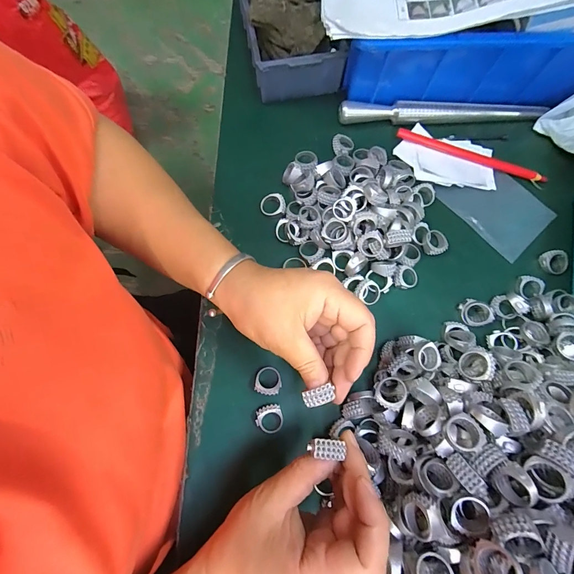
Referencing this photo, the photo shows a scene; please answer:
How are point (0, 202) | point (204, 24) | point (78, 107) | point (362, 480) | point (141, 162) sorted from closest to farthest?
1. point (0, 202)
2. point (362, 480)
3. point (78, 107)
4. point (141, 162)
5. point (204, 24)

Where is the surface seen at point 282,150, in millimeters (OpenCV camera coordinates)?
(-5, -150, 348)

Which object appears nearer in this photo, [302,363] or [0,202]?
[0,202]

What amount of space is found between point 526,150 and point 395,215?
7.71 inches

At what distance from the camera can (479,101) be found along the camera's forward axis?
0.346 m

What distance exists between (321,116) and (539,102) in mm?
239

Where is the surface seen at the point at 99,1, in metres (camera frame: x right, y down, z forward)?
(-0.912, -1.392, 1.541)

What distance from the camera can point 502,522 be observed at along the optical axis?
0.600ft

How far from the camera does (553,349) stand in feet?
0.887

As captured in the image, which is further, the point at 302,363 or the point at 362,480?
the point at 302,363

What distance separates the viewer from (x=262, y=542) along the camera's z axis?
180mm

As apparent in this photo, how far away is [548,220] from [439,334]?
17.5 cm

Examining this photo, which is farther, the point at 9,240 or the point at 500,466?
the point at 500,466

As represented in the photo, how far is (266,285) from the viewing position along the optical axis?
0.212m

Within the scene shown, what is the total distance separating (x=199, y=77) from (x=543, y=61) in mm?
1371

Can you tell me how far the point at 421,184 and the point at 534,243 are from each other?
0.425 ft

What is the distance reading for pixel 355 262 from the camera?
0.290 m

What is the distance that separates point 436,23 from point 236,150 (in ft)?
0.706

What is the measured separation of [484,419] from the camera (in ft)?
0.702

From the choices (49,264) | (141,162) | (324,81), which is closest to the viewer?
(49,264)

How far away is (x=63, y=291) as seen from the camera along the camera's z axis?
0.165m

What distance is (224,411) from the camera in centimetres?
27.5

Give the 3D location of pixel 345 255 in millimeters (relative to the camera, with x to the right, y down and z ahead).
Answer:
(57, -31, 310)
